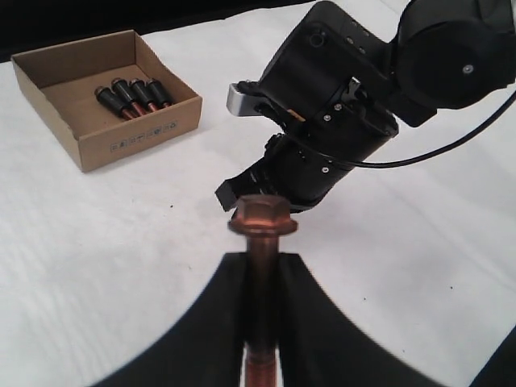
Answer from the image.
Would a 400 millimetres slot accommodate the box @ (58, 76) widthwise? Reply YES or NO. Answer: YES
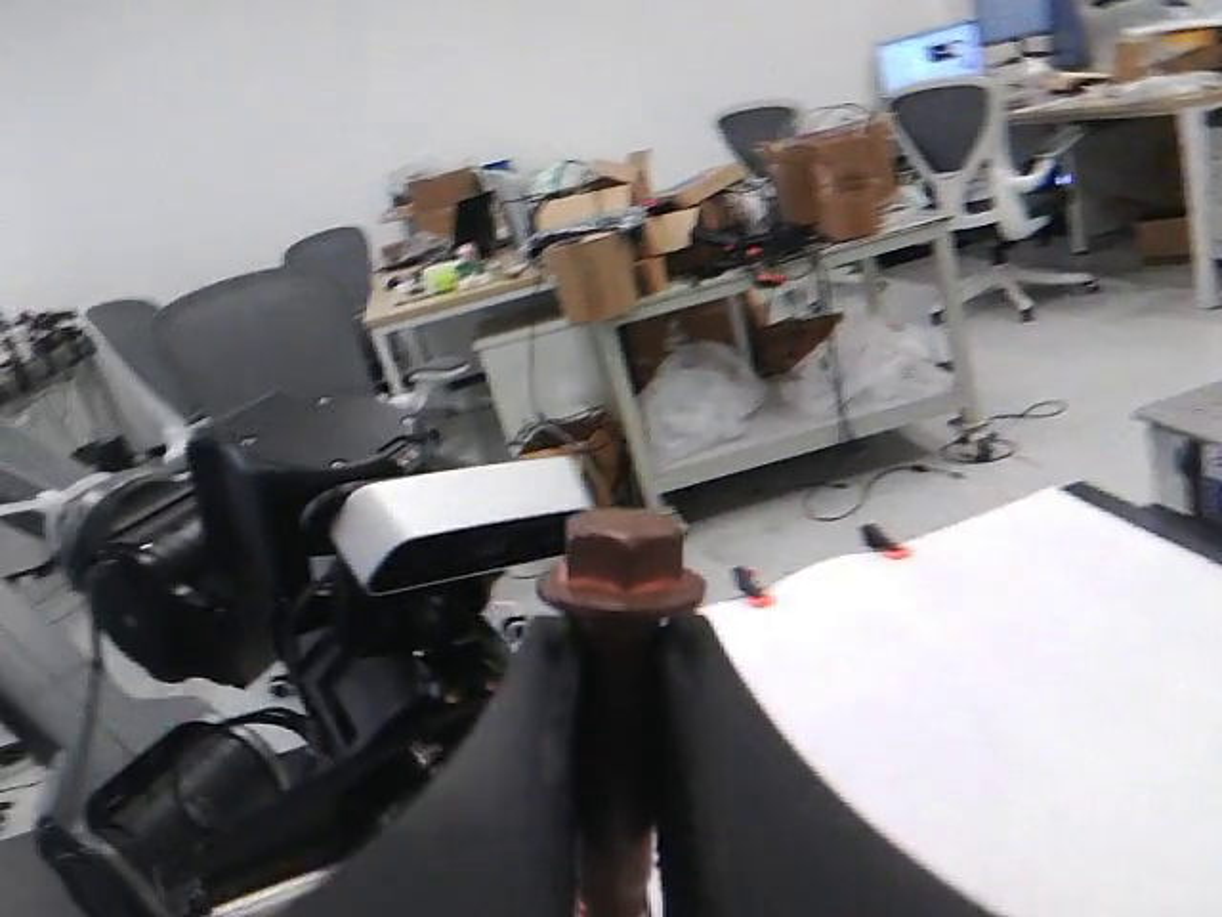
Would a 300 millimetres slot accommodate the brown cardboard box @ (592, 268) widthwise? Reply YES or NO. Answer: YES
